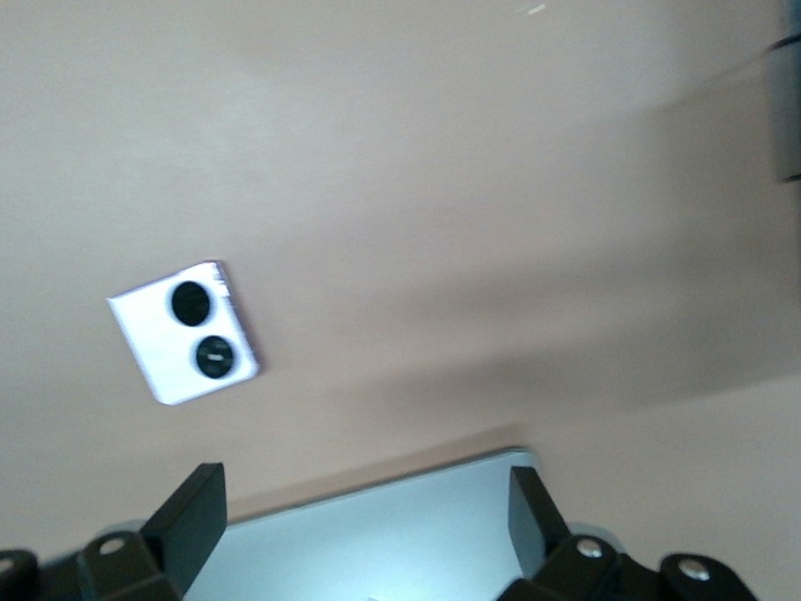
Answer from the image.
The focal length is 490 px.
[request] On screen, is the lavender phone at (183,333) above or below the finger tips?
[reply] above
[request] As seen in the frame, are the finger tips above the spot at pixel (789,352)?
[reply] no
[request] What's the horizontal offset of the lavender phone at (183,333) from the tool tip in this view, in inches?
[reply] left by 6 in
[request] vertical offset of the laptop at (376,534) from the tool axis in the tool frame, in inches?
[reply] down by 6 in
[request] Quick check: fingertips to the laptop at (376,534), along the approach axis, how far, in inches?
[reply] around 8 in
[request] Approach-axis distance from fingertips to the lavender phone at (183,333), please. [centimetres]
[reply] around 18 cm
